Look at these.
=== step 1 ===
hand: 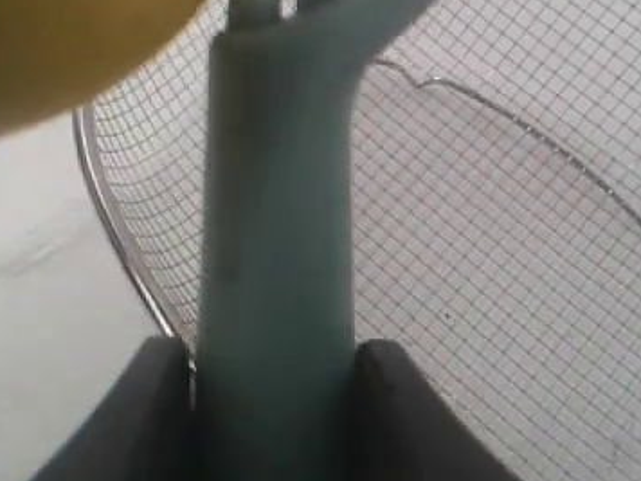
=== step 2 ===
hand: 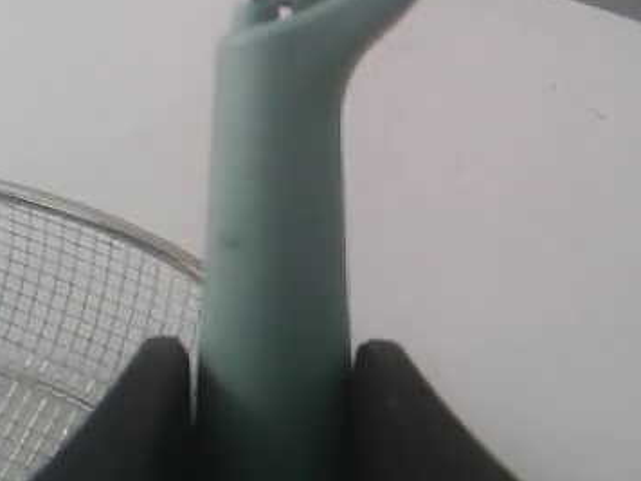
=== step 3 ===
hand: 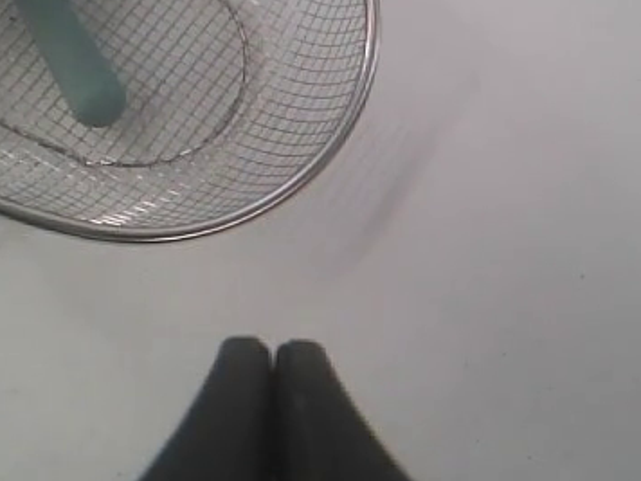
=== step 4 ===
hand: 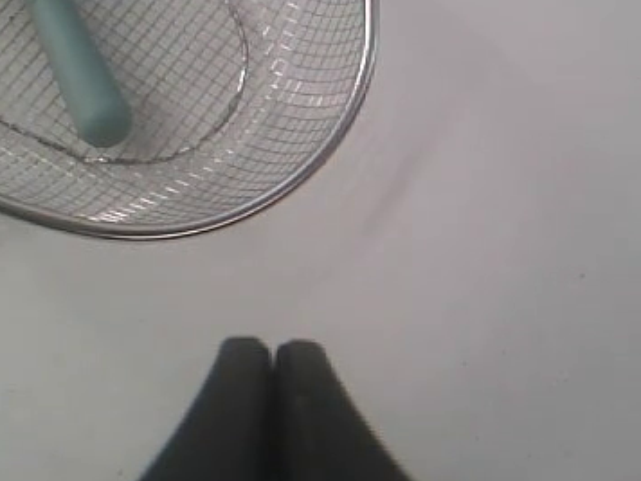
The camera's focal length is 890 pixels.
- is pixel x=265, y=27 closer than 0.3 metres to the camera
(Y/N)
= N
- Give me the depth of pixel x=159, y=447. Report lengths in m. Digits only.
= 0.38
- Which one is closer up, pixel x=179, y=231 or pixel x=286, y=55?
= pixel x=179, y=231
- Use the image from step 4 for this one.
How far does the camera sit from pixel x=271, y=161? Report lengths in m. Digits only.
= 0.37
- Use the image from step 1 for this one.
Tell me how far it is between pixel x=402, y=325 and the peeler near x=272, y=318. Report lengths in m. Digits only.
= 0.23
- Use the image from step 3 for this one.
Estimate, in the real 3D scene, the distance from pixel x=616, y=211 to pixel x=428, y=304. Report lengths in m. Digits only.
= 0.11
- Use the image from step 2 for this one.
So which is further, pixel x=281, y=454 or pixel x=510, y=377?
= pixel x=510, y=377
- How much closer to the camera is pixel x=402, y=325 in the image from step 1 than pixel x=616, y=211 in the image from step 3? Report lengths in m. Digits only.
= 0.10
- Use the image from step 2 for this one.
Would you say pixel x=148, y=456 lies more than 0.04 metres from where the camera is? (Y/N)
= Y
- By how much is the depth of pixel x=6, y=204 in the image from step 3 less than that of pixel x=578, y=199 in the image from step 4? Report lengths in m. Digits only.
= 0.12
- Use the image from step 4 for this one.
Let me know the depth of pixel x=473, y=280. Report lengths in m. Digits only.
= 0.42
